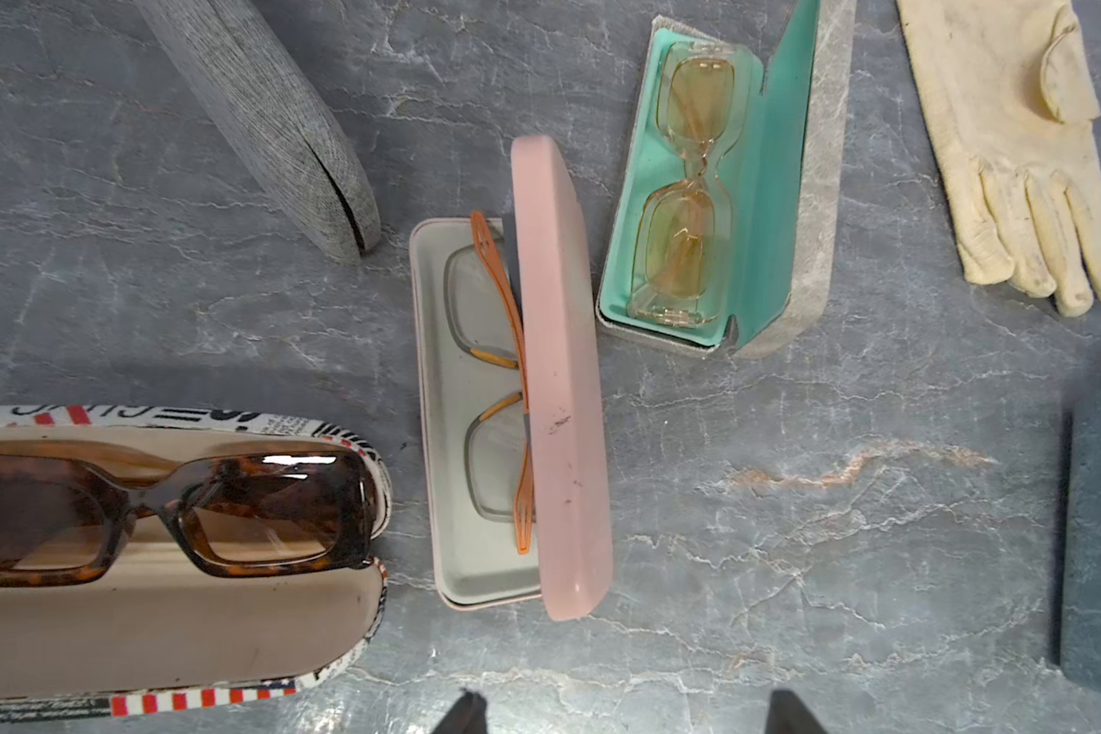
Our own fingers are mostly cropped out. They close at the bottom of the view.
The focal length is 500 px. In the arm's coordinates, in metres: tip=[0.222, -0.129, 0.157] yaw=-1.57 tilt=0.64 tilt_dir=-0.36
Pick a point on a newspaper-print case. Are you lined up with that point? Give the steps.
Newspaper-print case: at (132, 615)
Where the gripper would land if lowered vertically: (559, 627)
Offset right in the picture: about -0.151 m
Offset up in the picture: about 0.000 m
Picture right, in the arm's axes = (cos(yaw), sin(yaw)) = (cos(-1.57), sin(-1.57)) = (0.001, -1.000)
Picture up, in the arm's axes = (-sin(yaw), cos(yaw)) = (1.000, 0.001)
Move = offset right * picture right + offset up * picture up = -0.151 * (0.001, -1.000) + 0.000 * (1.000, 0.001) = (0.000, 0.151) m
New position = tip + move = (0.222, -0.129) + (0.000, 0.151) = (0.222, 0.022) m
Distance to move = sqrt(0.000^2 + 0.151^2) = 0.151 m
Lined up (within 0.02 m)? 0.151 >= 0.02, so no
